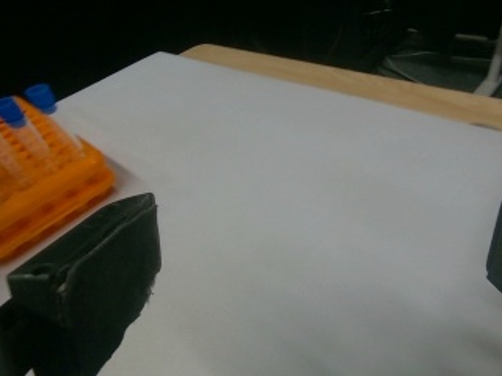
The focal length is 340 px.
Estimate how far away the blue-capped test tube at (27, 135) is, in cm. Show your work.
True size ≈ 6.9 cm
Edges: (0, 99), (54, 170)
Apparent size = √((54 - 0)² + (170 - 99)²) = 89 px
Distance from the camera = focal length · true size / apparent size = 340 · 6.9 / 89 = 26.4 cm
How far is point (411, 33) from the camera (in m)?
2.037
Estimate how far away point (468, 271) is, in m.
0.229
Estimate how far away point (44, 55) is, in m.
0.820
